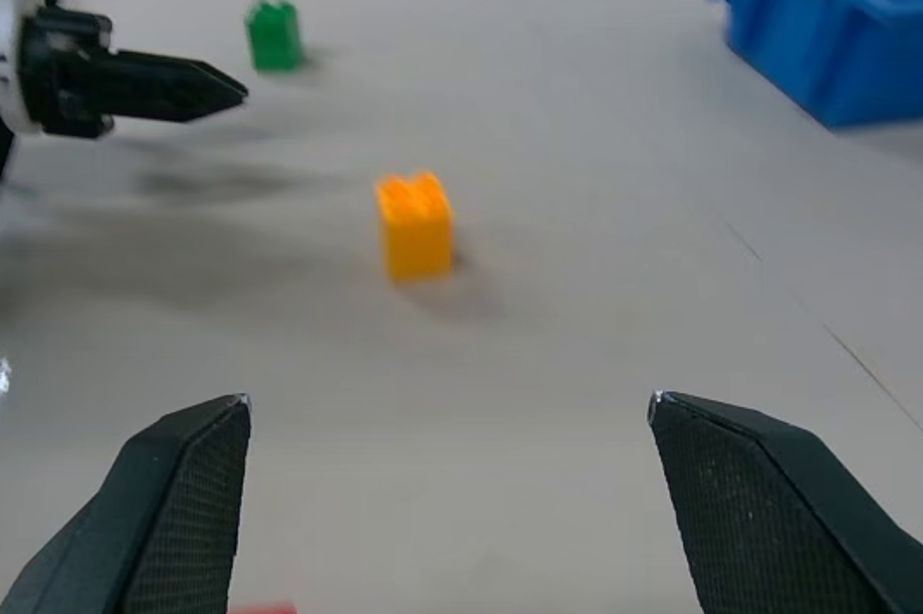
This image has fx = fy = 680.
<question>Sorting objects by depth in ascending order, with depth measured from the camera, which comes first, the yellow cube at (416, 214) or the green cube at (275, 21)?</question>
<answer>The yellow cube.</answer>
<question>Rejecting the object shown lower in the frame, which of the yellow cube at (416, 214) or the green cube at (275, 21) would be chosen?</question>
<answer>The green cube.</answer>
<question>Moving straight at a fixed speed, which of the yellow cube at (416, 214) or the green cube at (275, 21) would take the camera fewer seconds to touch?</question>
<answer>The yellow cube.</answer>
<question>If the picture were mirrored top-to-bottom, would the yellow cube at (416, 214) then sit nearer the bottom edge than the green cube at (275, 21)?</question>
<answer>No.</answer>
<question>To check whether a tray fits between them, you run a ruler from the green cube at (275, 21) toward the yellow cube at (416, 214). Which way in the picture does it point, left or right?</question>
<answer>Right.</answer>
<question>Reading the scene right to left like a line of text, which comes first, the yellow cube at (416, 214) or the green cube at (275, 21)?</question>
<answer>The yellow cube.</answer>
